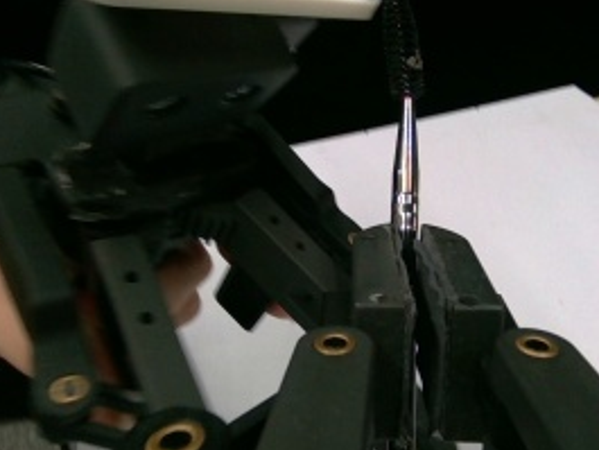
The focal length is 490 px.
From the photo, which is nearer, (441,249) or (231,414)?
(441,249)

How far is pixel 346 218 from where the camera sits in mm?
154

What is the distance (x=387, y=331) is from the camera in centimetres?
7.3

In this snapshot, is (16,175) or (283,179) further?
(283,179)

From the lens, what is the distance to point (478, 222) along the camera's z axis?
37.0 centimetres

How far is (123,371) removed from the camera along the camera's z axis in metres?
0.112

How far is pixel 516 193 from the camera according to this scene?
1.280 ft

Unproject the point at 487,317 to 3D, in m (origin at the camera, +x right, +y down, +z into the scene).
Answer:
(0.027, 0.014, 0.069)

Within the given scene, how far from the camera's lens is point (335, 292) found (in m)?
0.134

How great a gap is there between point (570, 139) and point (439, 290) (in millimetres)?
441

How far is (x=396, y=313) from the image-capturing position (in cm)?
7.2

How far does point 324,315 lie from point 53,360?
0.065m

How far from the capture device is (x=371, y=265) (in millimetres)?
87

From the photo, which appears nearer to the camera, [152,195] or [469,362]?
[469,362]

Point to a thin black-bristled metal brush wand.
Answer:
(403,127)

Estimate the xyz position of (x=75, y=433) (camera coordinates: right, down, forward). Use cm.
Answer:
(-4.3, 4.0, 10.0)

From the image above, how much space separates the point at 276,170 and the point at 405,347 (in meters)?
0.090

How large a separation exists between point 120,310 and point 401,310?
66mm
